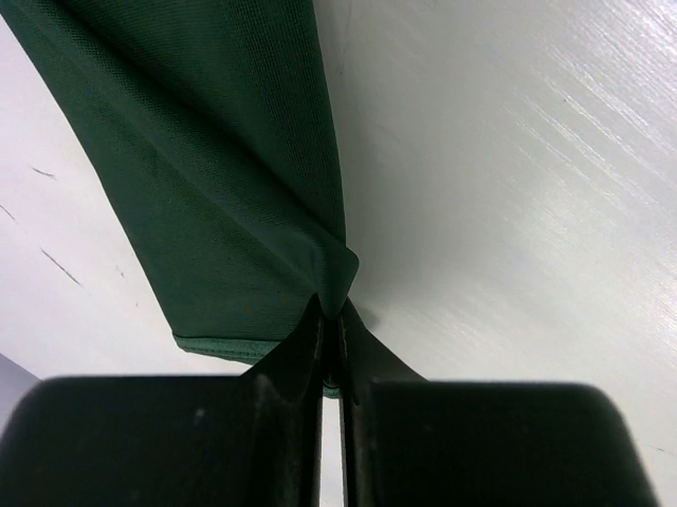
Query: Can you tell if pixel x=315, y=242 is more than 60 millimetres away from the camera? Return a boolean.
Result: True
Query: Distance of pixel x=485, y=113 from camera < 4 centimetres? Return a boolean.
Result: False
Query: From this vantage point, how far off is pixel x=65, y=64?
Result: 12.0 centimetres.
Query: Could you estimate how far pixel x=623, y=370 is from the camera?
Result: Somewhere near 12.8 centimetres.
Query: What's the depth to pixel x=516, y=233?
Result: It's 11.3 centimetres away.
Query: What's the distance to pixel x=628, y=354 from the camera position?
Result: 12.3 centimetres.
